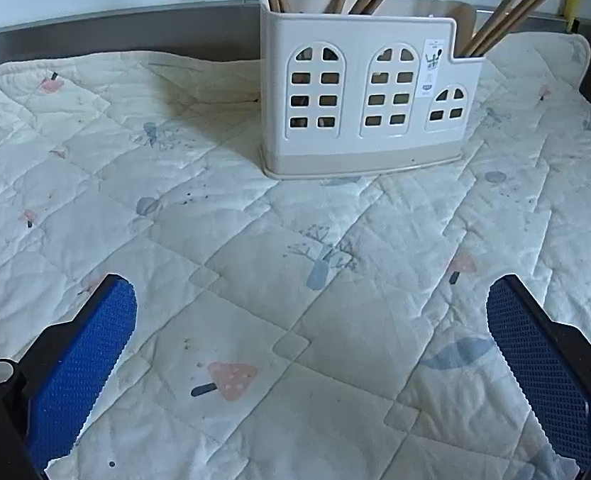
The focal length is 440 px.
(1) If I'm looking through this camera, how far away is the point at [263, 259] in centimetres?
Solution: 30.0 cm
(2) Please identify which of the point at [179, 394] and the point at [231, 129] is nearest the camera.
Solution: The point at [179, 394]
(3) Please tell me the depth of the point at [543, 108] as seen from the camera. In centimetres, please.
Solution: 49.1 cm
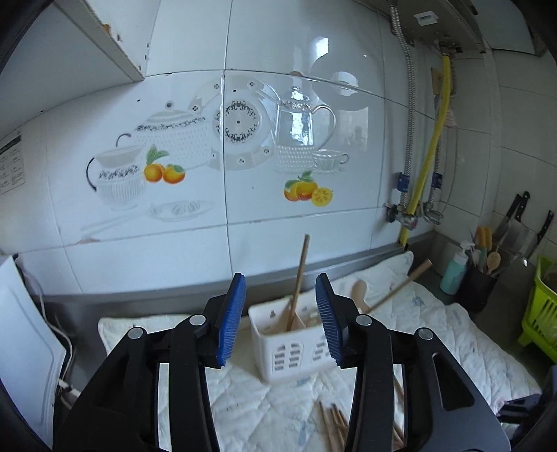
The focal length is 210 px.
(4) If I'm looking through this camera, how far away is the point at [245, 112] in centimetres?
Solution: 29.1 cm
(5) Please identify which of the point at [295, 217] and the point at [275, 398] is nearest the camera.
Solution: The point at [275, 398]
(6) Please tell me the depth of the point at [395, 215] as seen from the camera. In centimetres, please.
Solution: 46.2 cm
